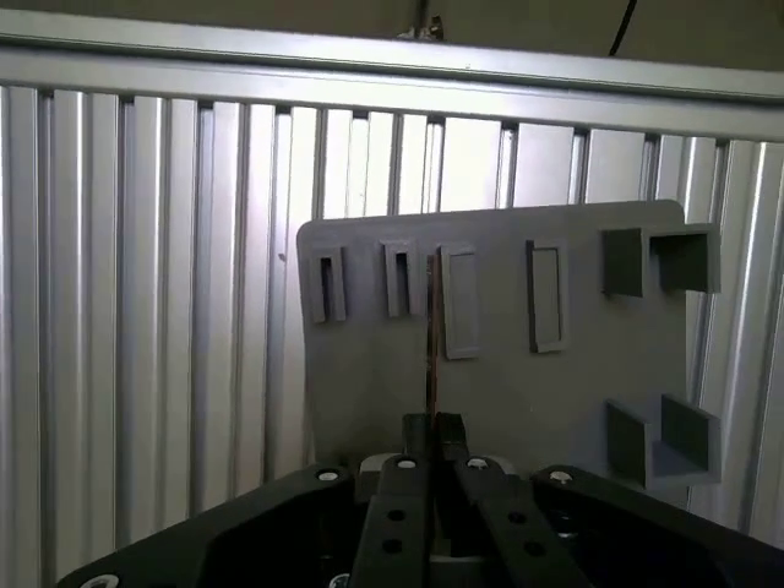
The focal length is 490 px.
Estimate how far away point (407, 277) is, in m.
0.239
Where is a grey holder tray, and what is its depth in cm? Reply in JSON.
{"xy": [565, 299], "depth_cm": 24.8}
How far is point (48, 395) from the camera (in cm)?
25.8
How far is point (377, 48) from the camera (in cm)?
24.7
